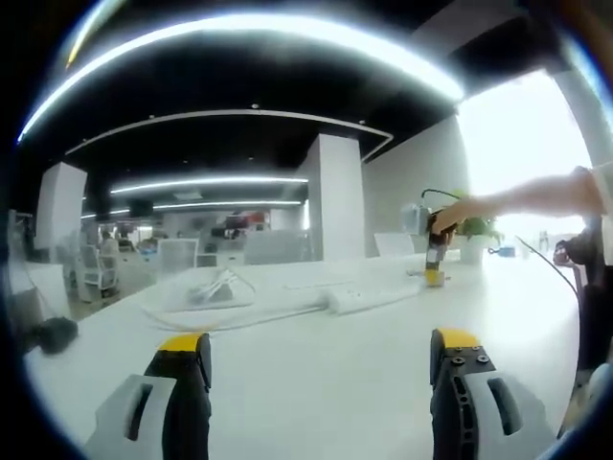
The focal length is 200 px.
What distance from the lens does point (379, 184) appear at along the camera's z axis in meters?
3.71

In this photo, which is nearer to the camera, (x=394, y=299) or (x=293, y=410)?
(x=293, y=410)

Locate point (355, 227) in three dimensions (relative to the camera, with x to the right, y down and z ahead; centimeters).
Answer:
(63.5, -19.8, 311.5)

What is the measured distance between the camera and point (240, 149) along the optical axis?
3.26 m

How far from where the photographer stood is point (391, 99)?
2.04 m

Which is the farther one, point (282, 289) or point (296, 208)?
point (296, 208)

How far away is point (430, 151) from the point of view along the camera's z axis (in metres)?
2.34

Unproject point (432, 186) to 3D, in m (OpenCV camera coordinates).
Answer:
(1.636, -0.751, 2.419)

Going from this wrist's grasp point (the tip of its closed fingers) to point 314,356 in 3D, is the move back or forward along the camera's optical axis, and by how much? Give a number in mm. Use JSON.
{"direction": "forward", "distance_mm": 77}

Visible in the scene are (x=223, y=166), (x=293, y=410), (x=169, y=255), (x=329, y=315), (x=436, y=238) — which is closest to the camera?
(x=293, y=410)

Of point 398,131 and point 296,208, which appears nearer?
point 398,131

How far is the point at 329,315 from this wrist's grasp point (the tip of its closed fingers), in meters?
0.22

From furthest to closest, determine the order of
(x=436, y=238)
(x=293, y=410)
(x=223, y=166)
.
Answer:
(x=223, y=166), (x=436, y=238), (x=293, y=410)

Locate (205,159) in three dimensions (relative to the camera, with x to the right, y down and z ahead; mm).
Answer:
(-2171, -1600, 3373)

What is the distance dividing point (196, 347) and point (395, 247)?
165.8cm

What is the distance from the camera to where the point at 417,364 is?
158 millimetres

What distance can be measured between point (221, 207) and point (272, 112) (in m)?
2.85

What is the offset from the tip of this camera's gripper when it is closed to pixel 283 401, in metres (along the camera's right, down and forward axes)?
(-0.023, 0.080, 0.001)

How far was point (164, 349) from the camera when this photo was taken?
67 mm

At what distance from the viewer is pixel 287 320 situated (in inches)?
12.15

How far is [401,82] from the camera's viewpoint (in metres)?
1.69

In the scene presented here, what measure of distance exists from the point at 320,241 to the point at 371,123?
2.01 meters

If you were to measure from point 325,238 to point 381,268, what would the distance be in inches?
86.44

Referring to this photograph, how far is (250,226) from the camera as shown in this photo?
15.257 ft

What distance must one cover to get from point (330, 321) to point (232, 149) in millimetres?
3731

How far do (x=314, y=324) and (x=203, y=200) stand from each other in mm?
4925

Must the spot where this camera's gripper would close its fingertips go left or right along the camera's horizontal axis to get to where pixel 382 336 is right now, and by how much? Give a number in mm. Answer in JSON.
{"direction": "right", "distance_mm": 91}
